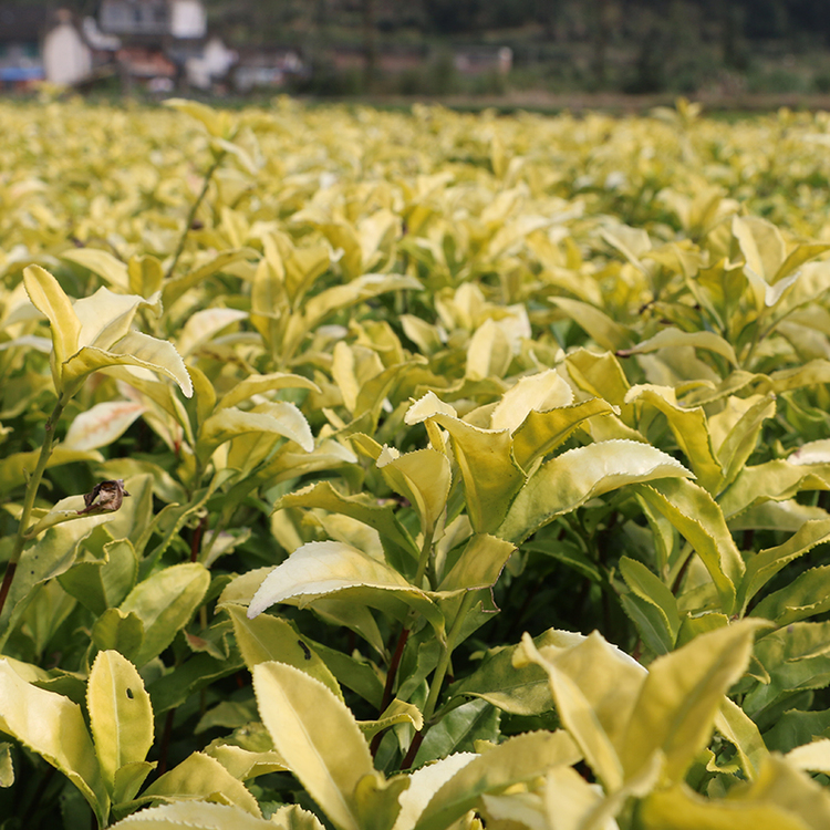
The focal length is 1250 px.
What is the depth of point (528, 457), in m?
0.42
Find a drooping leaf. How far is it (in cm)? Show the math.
Pixel: (339, 580)
Edge pixels: (268, 576), (436, 607)
Apparent span = √((436 − 268)² + (607 − 576)²) = 171 px
Physical span ≈ 5.5 cm
Distance = focal length × physical span ÷ apparent span = 1250 × 5.5 ÷ 171 = 40.2 cm
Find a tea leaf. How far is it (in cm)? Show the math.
Pixel: (118, 714)
Edge pixels: (113, 651), (113, 791)
Apparent span = 791 − 651 = 140 px
Physical span ≈ 4.5 cm
Distance = focal length × physical span ÷ apparent span = 1250 × 4.5 ÷ 140 = 40.2 cm
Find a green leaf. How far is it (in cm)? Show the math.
Pixel: (582, 483)
Edge pixels: (498, 529), (662, 452)
Apparent span = √((662 − 498)² + (529 − 452)²) = 181 px
Physical span ≈ 6.2 cm
Distance = focal length × physical span ÷ apparent span = 1250 × 6.2 ÷ 181 = 42.8 cm
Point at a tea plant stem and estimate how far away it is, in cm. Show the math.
Pixel: (441, 677)
Edge pixels: (407, 768), (469, 591)
Apparent span = √((469 − 407)² + (768 − 591)²) = 188 px
Physical span ≈ 6.4 cm
Distance = focal length × physical span ÷ apparent span = 1250 × 6.4 ÷ 188 = 42.6 cm
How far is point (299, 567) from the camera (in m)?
0.39
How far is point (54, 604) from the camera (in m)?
0.54
